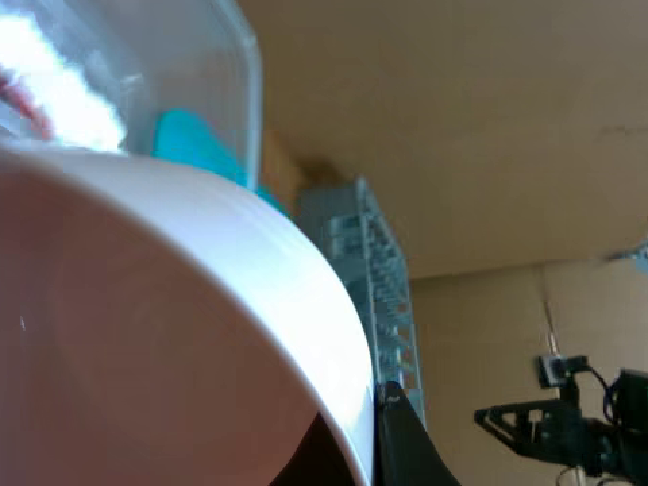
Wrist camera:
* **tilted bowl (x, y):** [138, 311]
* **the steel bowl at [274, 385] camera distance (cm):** Not in view
